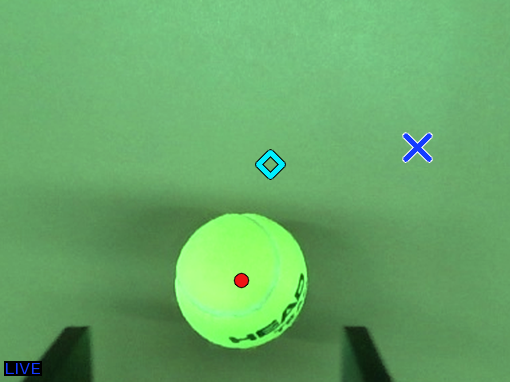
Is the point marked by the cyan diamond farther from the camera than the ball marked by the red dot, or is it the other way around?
point marked by the cyan diamond

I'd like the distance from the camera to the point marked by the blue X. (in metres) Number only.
0.287

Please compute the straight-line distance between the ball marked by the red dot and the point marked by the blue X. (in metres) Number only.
0.123

